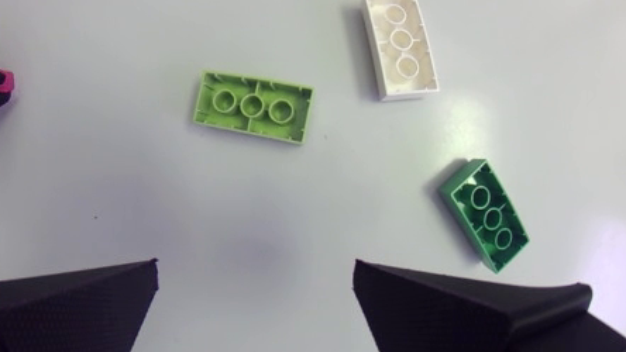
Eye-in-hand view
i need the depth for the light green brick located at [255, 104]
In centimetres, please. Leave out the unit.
17.4
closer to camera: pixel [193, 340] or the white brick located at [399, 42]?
white brick located at [399, 42]
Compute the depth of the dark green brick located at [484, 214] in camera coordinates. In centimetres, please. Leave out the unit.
16.7
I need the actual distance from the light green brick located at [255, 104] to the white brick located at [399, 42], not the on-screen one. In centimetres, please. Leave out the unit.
8.8
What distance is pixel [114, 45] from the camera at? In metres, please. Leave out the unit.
0.188
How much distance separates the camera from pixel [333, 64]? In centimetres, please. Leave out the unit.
18.6
